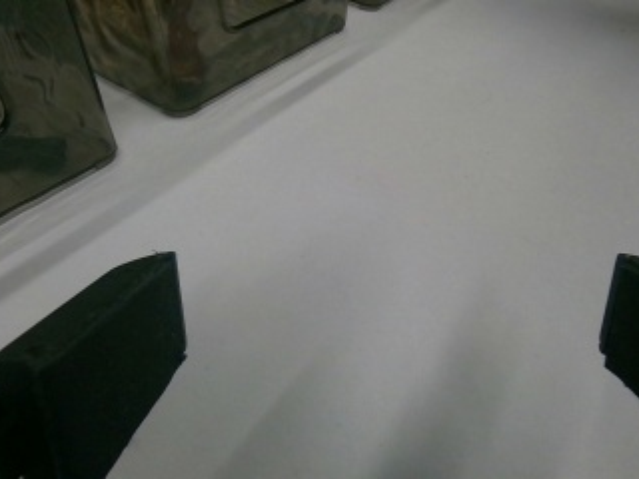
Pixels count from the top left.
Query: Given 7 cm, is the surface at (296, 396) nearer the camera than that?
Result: no
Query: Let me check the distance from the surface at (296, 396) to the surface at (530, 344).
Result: Estimated: 8.3 cm.
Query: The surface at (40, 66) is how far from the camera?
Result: It's roughly 15.3 cm from the lens.
